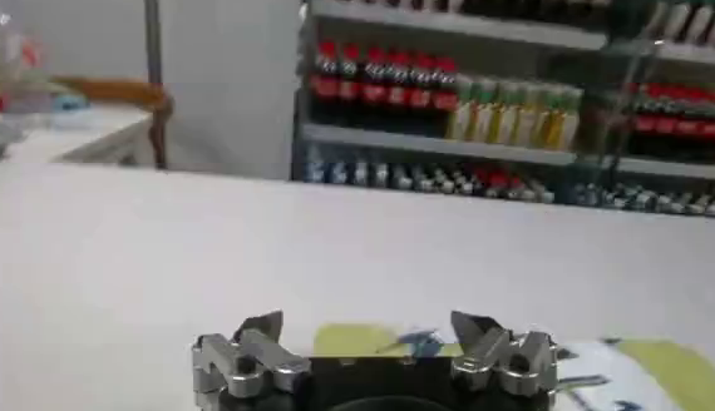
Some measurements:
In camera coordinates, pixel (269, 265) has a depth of 0.38 m.
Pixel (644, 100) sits 1.37 m from the camera.
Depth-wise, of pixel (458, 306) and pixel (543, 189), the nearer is pixel (458, 306).
